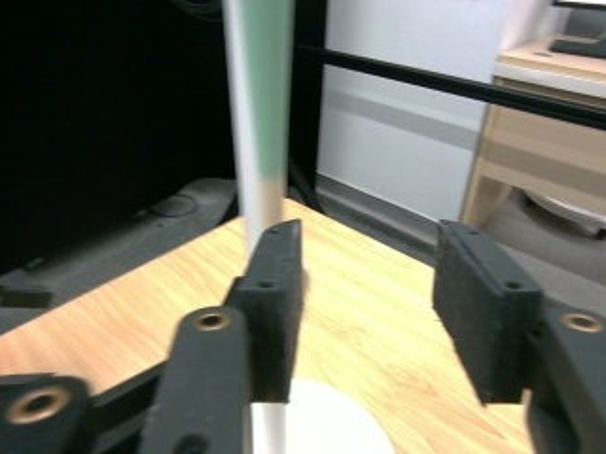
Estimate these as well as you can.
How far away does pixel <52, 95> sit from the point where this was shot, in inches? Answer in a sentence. From the lens, pixel <52, 95> is about 51.5 inches away.
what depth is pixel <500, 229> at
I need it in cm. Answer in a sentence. Along the camera's viewing axis, pixel <500, 229> is 172.1 centimeters out.
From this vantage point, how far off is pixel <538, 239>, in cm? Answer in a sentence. The depth of pixel <538, 239> is 166.6 centimeters.
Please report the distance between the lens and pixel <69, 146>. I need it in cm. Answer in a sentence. Measured from the camera, pixel <69, 146> is 141.0 centimeters away.
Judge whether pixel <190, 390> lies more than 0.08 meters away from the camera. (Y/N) N.
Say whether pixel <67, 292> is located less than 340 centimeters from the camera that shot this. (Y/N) Y.
